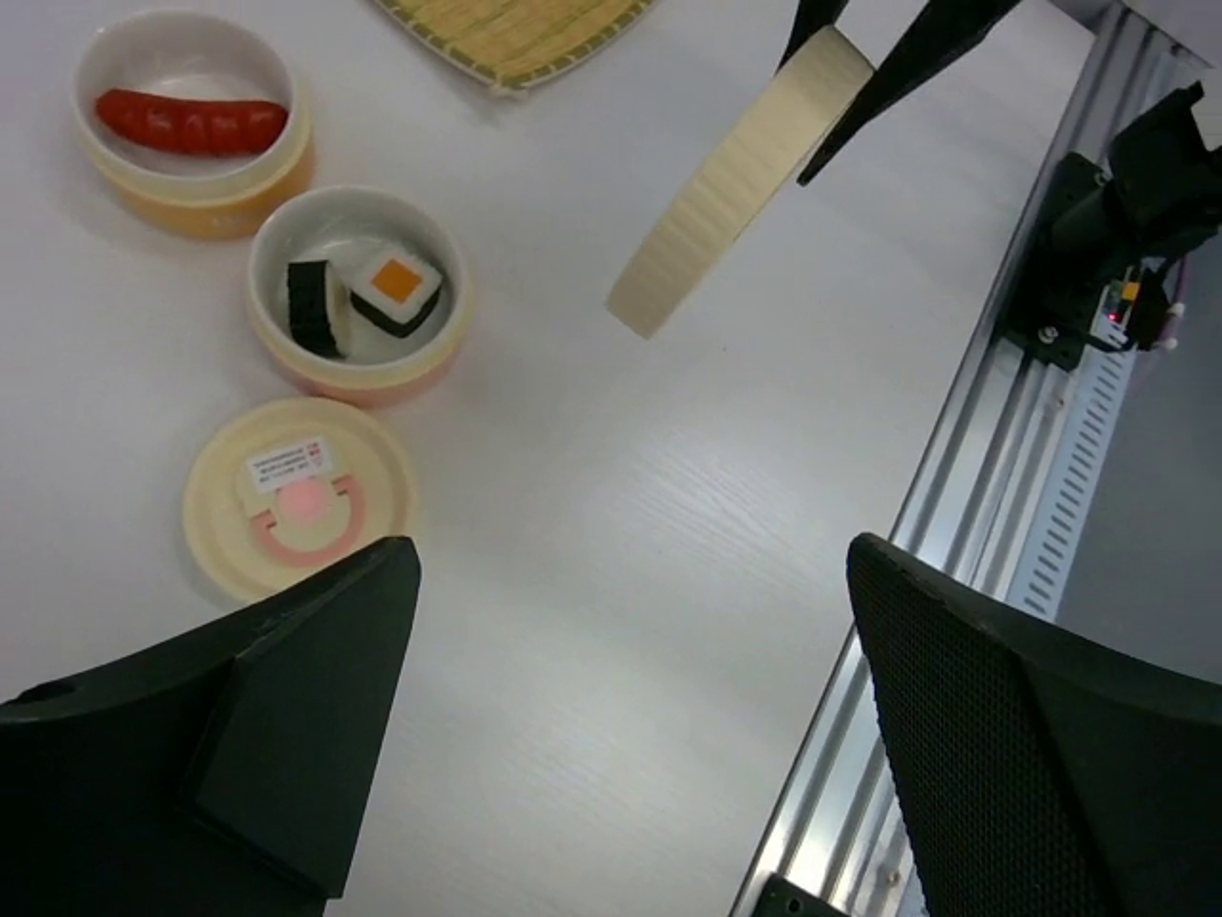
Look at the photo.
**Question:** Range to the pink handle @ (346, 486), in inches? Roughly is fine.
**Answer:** 16 inches

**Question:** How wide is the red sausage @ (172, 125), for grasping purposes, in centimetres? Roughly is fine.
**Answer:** 3 centimetres

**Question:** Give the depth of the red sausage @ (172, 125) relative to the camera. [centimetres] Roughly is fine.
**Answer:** 40 centimetres

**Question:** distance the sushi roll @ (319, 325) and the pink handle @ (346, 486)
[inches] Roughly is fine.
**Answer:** 3 inches

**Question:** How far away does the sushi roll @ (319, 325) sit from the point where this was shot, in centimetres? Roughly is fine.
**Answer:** 38 centimetres

